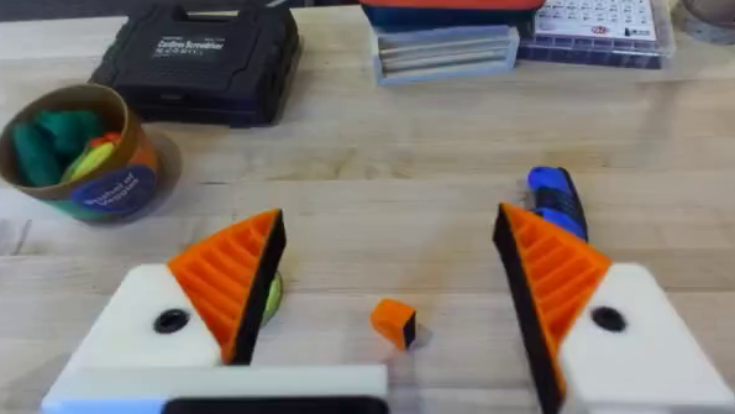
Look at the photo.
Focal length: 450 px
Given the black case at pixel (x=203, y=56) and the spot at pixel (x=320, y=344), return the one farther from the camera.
black case at pixel (x=203, y=56)
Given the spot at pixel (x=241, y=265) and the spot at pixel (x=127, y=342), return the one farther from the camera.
spot at pixel (x=241, y=265)
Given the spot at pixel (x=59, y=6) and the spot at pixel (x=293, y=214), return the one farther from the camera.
spot at pixel (x=59, y=6)
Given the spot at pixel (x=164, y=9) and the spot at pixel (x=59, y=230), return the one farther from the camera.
spot at pixel (x=164, y=9)
